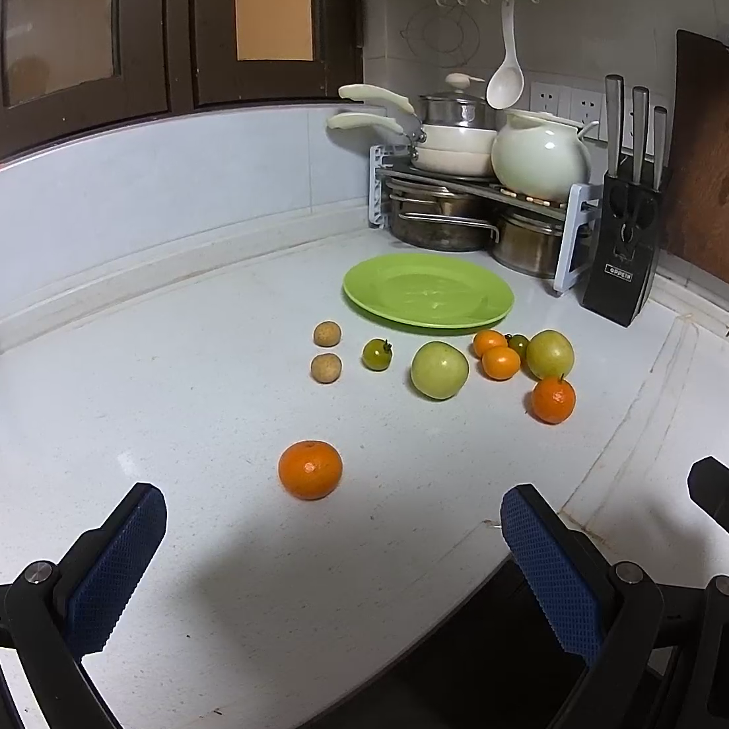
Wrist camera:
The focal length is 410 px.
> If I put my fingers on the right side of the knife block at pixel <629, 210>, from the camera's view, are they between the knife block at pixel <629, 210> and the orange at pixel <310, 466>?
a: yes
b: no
b
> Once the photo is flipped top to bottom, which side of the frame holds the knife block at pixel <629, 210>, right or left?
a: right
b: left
a
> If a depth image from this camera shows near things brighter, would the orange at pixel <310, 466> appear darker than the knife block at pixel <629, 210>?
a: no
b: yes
a
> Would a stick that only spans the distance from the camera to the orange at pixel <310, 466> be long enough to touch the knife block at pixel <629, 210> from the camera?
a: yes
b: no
b
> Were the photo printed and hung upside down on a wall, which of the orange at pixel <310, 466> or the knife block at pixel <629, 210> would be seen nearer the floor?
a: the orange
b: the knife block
b
